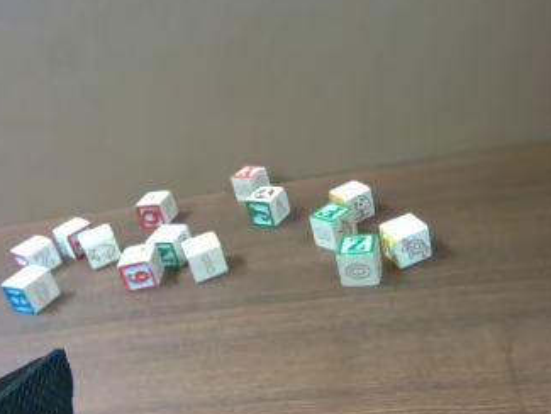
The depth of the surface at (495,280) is 39.5 centimetres.
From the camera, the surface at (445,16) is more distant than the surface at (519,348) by 20.3 centimetres.
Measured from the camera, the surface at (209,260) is 49.3 centimetres away.
